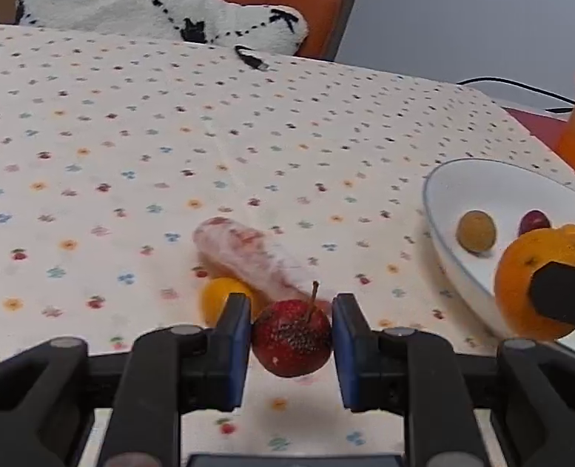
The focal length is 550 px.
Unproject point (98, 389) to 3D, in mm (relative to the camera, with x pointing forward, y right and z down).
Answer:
(96, -35, 30)

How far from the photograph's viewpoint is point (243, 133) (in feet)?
1.295

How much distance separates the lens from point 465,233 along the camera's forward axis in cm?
33.3

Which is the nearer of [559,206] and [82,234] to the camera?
[82,234]

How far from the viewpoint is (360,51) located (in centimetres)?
177.6

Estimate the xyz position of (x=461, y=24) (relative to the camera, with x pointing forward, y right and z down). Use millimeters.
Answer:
(1342, 466, -549)

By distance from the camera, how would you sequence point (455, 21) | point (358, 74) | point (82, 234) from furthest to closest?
point (455, 21), point (358, 74), point (82, 234)

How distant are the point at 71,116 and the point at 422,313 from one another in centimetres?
25.6

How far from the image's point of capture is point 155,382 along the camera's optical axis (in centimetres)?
8.6

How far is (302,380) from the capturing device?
23.2cm

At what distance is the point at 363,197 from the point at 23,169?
0.217 m

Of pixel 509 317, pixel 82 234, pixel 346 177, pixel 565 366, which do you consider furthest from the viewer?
pixel 346 177

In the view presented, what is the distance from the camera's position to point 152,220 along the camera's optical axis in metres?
0.287

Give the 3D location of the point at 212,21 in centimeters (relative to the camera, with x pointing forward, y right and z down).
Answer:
(82.9, -12.1, -33.7)

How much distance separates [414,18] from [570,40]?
1.932 ft

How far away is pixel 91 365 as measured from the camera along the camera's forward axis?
99 mm

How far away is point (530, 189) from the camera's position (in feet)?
1.270

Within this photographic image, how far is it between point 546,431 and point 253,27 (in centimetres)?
83.5

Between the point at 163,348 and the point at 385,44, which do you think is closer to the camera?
the point at 163,348

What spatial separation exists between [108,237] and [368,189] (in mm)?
188

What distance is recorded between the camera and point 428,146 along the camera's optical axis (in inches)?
18.63

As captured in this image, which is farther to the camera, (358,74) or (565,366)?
(358,74)

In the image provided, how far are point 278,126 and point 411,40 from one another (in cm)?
126.7
